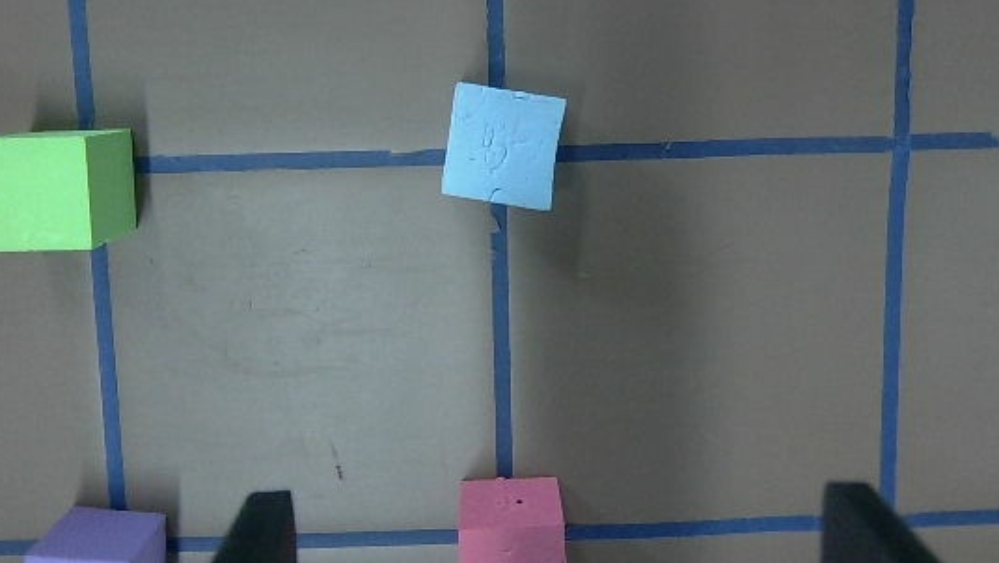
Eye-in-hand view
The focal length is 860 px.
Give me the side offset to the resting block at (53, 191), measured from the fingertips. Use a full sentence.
The left-right offset of the resting block at (53, 191) with respect to the end effector is 24.3 centimeters to the left.
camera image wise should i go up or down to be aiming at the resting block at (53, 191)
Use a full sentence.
To line up on the resting block at (53, 191), the camera view shows the gripper should go up.
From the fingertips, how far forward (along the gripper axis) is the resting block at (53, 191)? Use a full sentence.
Moving straight along its axis, the tool tip reaches the level of the resting block at (53, 191) after 29.9 centimeters.
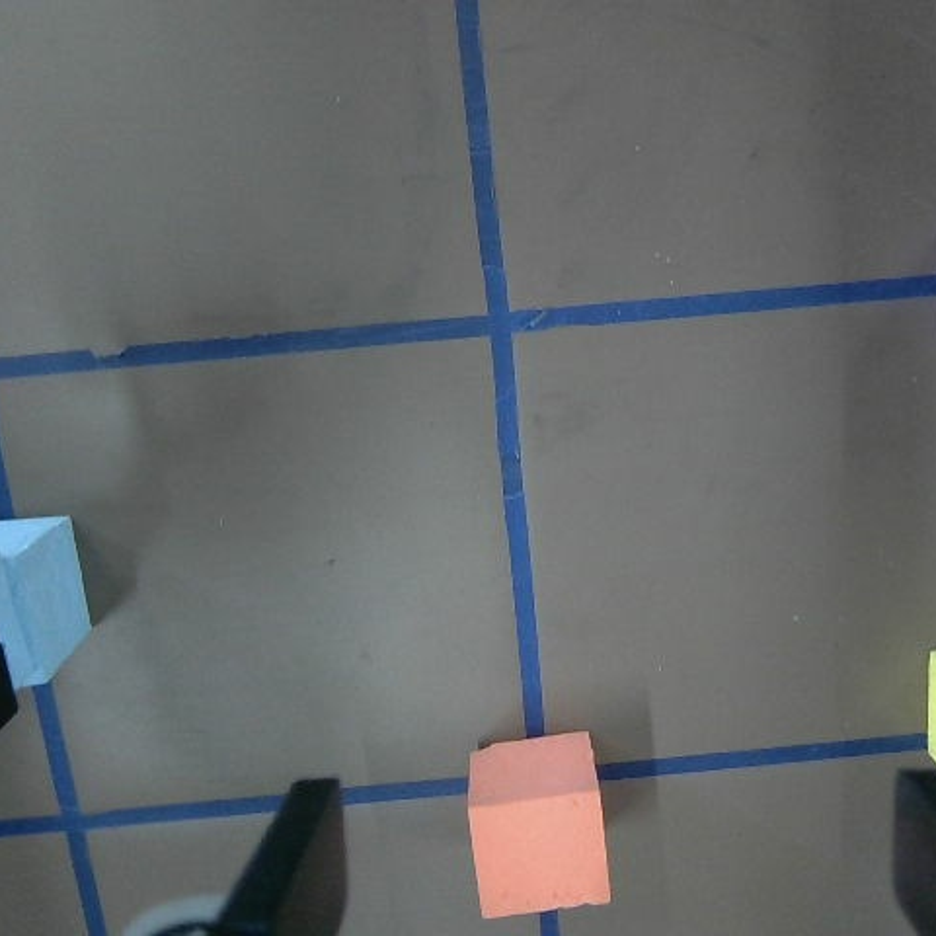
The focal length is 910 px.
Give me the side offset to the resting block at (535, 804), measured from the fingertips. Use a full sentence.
The left-right offset of the resting block at (535, 804) with respect to the end effector is 1.8 centimeters to the left.
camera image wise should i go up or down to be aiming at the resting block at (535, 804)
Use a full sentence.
To line up on the resting block at (535, 804), the camera view shows the gripper should go down.
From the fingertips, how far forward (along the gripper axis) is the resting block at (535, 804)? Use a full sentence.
Moving straight along its axis, the tool tip reaches the level of the resting block at (535, 804) after 24.1 centimeters.
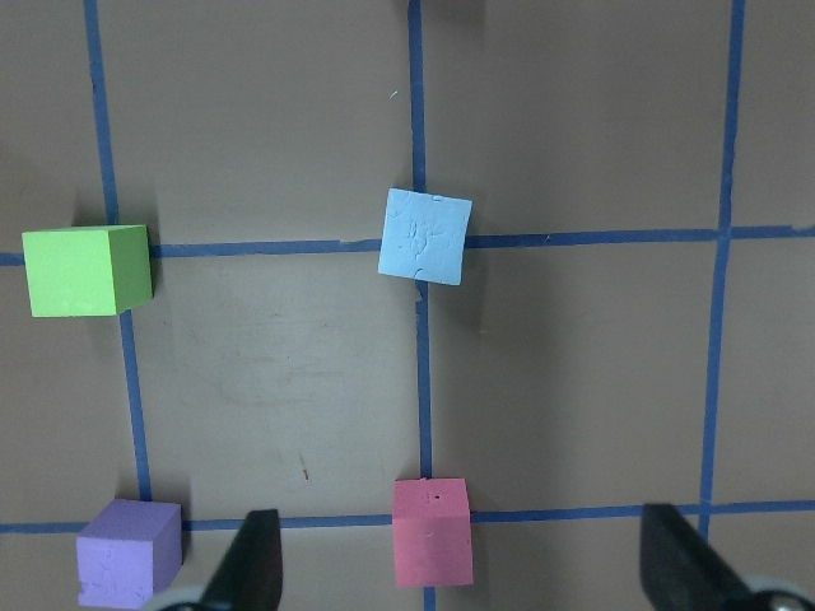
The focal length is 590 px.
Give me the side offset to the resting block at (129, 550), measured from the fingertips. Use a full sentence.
The left-right offset of the resting block at (129, 550) with respect to the end effector is 23.5 centimeters to the left.
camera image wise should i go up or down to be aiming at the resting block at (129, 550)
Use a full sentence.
To line up on the resting block at (129, 550), the camera view shows the gripper should go down.
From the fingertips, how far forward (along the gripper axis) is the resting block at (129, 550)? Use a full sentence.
Moving straight along its axis, the tool tip reaches the level of the resting block at (129, 550) after 28.2 centimeters.
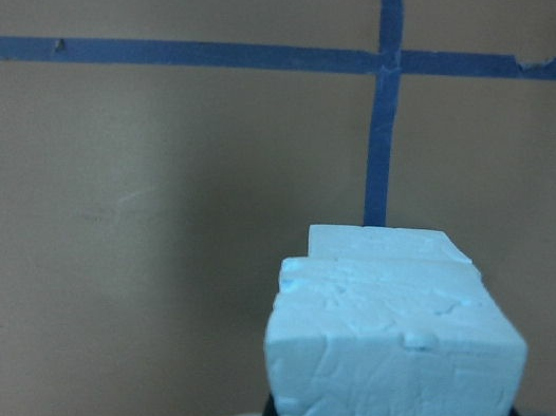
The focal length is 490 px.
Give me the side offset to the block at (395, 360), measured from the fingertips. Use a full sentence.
The left-right offset of the block at (395, 360) with respect to the end effector is 0.1 centimeters to the right.
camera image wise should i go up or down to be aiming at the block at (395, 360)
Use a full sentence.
To line up on the block at (395, 360), the camera view shows the gripper should go up.
